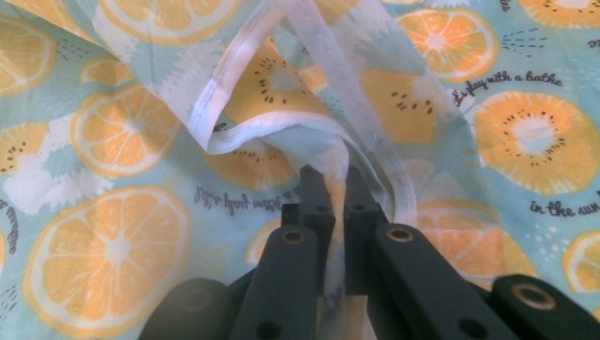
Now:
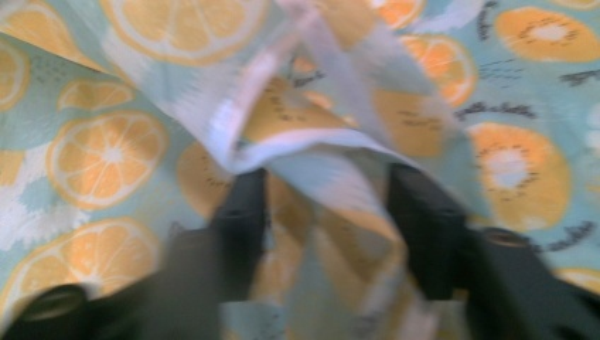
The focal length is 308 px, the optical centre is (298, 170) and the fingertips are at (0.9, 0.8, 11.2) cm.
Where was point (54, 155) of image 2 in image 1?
[78, 125]
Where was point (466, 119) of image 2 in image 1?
[489, 88]
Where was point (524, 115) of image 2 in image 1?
[550, 82]
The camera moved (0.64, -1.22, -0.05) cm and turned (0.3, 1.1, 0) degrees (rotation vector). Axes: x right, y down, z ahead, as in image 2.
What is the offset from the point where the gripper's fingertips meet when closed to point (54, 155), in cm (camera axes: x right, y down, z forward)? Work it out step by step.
In image 1: (78, 125)
Lens distortion: small
Corrected for the turn = (78, 125) rotated by (-0.3, -1.1, 0) degrees = (69, 126)
Shift in y = 126 − 155 = -29 px
Pixels from centre = 126 − 170 = -44 px
Depth = (focal length × move down − pixels from centre × move ahead) / shift = (308 × (-1.22) − (-44) × (-0.05)) / (-29) = (-375.76 − 2.2) / (-29) = -377.96 / (-29) = 13.0 cm
Right of the camera = (x − centre x) × depth / focal length = (54 − 298) × 13.0 / 308 = -10.3 cm
Down from the camera = (y − centre y) × depth / focal length = (155 − 170) × 13.0 / 308 = -0.6 cm
From the fingertips = (right, down, depth) − fingertips = (-10.3, -0.6, 13.0) − (0.9, 0.8, 11.2) = (-11.2, -1.4, 1.8) cm
Would closing now pinch that exact spot? no
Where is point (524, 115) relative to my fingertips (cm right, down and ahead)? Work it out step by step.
In image 1: (550, 82)
Lens distortion: small
Corrected for the turn = (550, 82) rotated by (-0.3, -1.1, 0) degrees = (540, 85)
Shift in y = 85 − 115 = -30 px
Pixels from centre = 85 − 170 = -85 px
Depth = (focal length × move down − pixels from centre × move ahead) / shift = (308 × (-1.22) − (-85) × (-0.05)) / (-30) = (-375.76 − 4.25) / (-30) = -380.01 / (-30) = 12.7 cm
Right of the camera = (x − centre x) × depth / focal length = (524 − 298) × 12.7 / 308 = 9.3 cm
Down from the camera = (y − centre y) × depth / focal length = (115 − 170) × 12.7 / 308 = -2.3 cm
From the fingertips = (right, down, depth) − fingertips = (9.3, -2.3, 12.7) − (0.9, 0.8, 11.2) = (8.4, -3.1, 1.5) cm
Would closing now pinch that exact spot? no
